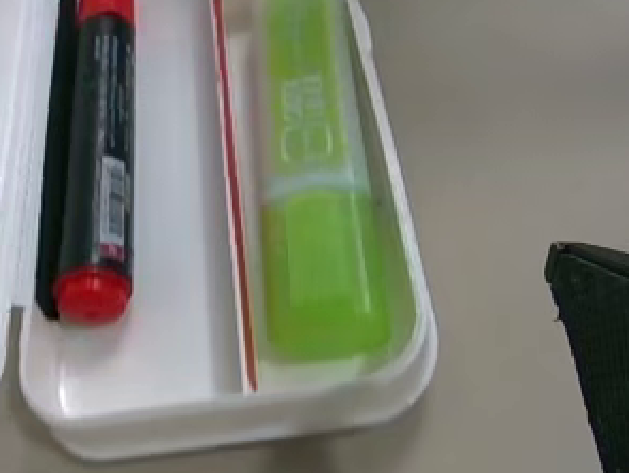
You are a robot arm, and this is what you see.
Operator: Along the optical axis, what's the offset from the point at [203, 467] to the point at [137, 71]?
[A] 59 mm
[B] 42 mm
Robot: A
Operator: Give me the depth of the point at [122, 11].
[A] 113 mm
[B] 57 mm
[C] 224 mm
Robot: C
Operator: How far back from the lens is the point at [79, 13]?
[A] 232 mm
[B] 598 mm
[C] 372 mm
Robot: A
Operator: Work out how far the point at [386, 118] is from the camera's viewpoint.
[A] 114 mm
[B] 207 mm
Robot: B
Operator: Depth ordering question: the point at [397, 233] in front of the point at [218, 18] relative to the camera?
[A] Yes
[B] No
Robot: A
Operator: Tell me how far it is between the point at [218, 18] and the point at [79, 13].
[A] 39 mm
[B] 64 mm
Robot: A
